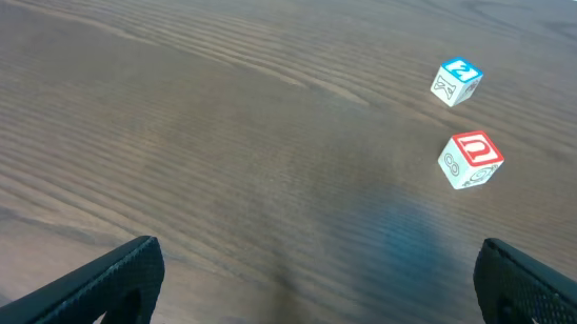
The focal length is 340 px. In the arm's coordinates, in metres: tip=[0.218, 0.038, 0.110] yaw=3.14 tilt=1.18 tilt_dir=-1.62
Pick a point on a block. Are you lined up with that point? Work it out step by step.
Block: at (472, 159)
Where the gripper would land, going straight down: below the image
Error right in the image ~ 0.123 m
Error up in the image ~ 0.112 m
Image right, in the arm's axes = (cos(yaw), sin(yaw)) = (cos(3.14), sin(3.14)) = (-1.000, 0.002)
Image up, in the arm's axes = (-sin(yaw), cos(yaw)) = (-0.002, -1.000)
Move = error right * image right + error up * image up = 0.123 * (-1.000, 0.002) + 0.112 * (-0.002, -1.000) = (-0.123, -0.112) m
Target = tip + move = (0.218, 0.038) + (-0.123, -0.112) = (0.095, -0.074) m
Length of the move = sqrt((-0.123)**2 + (-0.112)**2) = 0.166 m
Lined up (within 0.02 m)? 0.166 >= 0.02, so no
